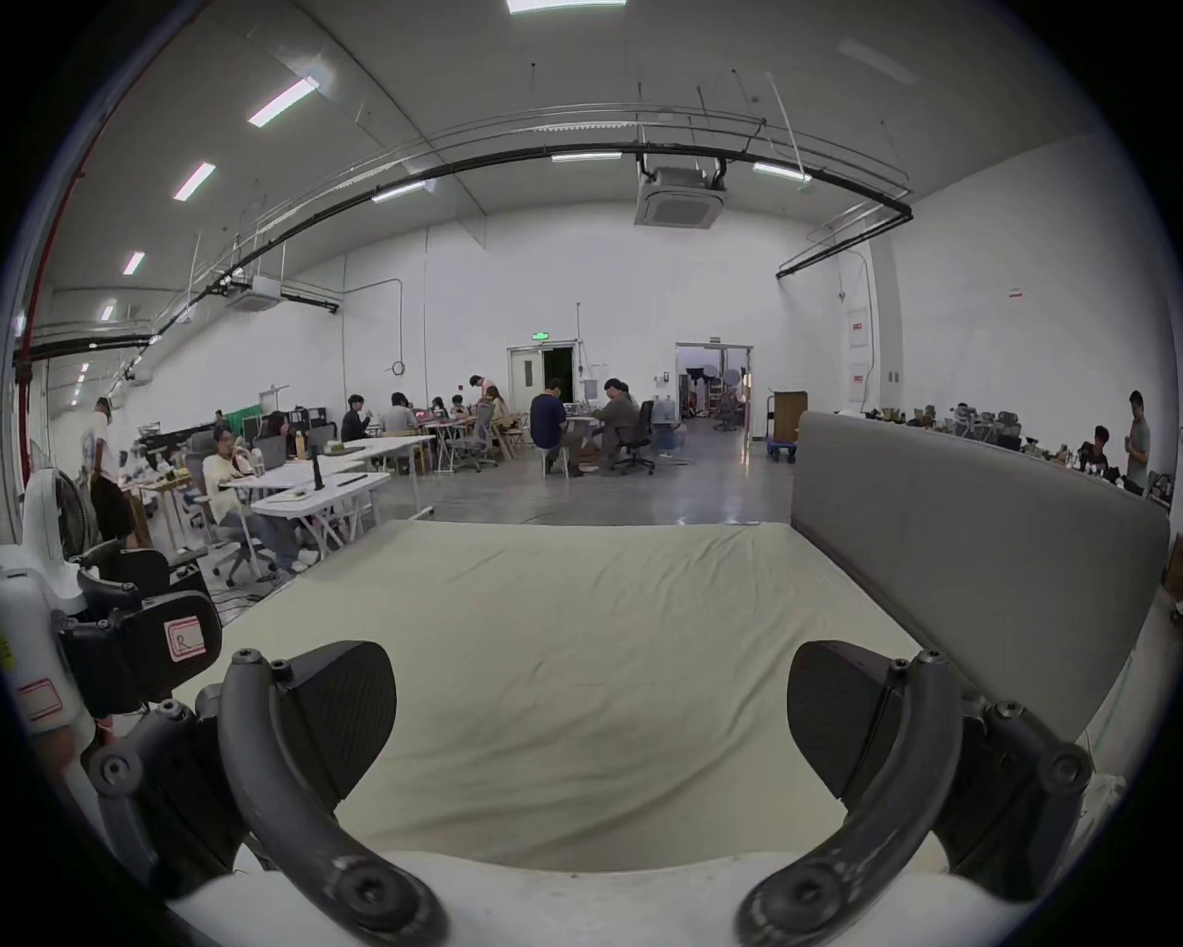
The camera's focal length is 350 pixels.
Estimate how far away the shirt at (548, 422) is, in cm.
423.8
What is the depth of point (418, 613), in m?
0.88
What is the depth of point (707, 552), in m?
1.24
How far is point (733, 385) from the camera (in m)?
7.00
